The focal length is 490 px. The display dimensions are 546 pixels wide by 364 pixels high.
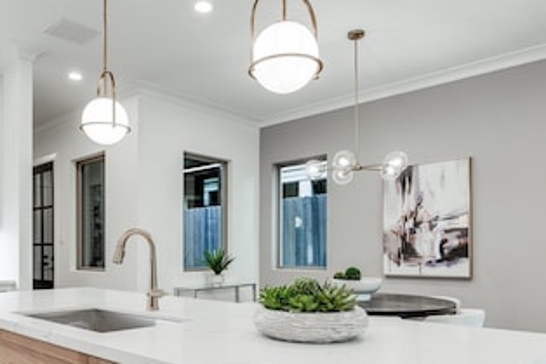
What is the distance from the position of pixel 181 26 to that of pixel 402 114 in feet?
8.34

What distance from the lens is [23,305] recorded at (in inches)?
80.0

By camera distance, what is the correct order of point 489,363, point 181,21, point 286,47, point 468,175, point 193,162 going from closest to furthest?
1. point 489,363
2. point 286,47
3. point 181,21
4. point 468,175
5. point 193,162

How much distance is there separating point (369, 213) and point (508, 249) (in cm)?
138

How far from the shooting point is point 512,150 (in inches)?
188

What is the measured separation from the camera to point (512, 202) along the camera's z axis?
15.4 ft

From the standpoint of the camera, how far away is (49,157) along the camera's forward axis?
6.19 m

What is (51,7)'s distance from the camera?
3.58 m

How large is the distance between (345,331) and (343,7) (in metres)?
3.04

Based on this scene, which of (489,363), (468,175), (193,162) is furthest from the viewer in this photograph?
(193,162)

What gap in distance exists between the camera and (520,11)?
4054 mm

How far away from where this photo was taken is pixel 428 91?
5314 millimetres

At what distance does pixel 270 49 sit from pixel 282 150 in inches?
181

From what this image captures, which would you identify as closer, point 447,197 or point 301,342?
point 301,342

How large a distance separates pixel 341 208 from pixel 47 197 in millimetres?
3850

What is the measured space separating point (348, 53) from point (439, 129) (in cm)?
125

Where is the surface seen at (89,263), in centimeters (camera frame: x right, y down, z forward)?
(-221, 98, 564)

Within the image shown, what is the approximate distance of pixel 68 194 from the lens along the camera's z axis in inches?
231

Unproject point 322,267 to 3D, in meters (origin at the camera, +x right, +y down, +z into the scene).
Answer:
(0.56, 1.03, 5.87)

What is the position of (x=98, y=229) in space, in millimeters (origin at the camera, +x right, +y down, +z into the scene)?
(-2048, 550, 5541)

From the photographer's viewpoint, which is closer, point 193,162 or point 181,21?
point 181,21

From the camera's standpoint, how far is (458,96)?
514cm

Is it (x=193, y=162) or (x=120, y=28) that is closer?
(x=120, y=28)
